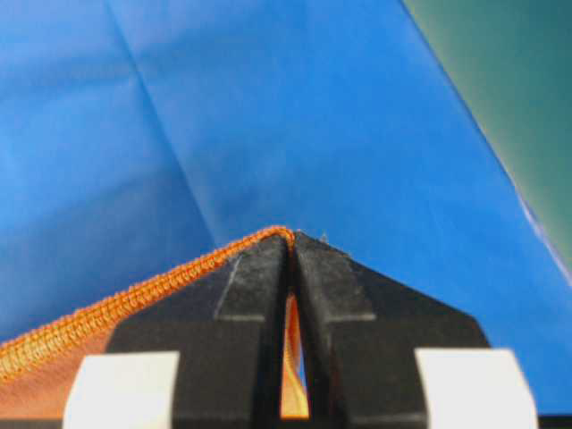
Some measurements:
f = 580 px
1. Any idea how far the green wall near column 509, row 89 is from the spot at pixel column 133, row 399? Round it. Answer in a sentence.
The distance from the green wall near column 509, row 89 to the spot at pixel column 133, row 399 is 35 centimetres.
2. What distance separates the spot at pixel column 141, row 138 from the spot at pixel column 560, row 357? Round it. Answer in a sentence.
distance from the spot at pixel column 141, row 138 to the spot at pixel column 560, row 357 is roughly 26 centimetres
3. Who is nearer to the camera, the spot at pixel column 560, row 357 or the green wall near column 509, row 89? Answer in a sentence.
In the comparison between the spot at pixel column 560, row 357 and the green wall near column 509, row 89, the closer to the camera is the spot at pixel column 560, row 357.
4. how far is the spot at pixel column 294, row 206 from the spot at pixel column 532, row 215 in real life
Round it. Answer in a sentence.
As the crow flies, the spot at pixel column 532, row 215 to the spot at pixel column 294, row 206 is 14 centimetres.
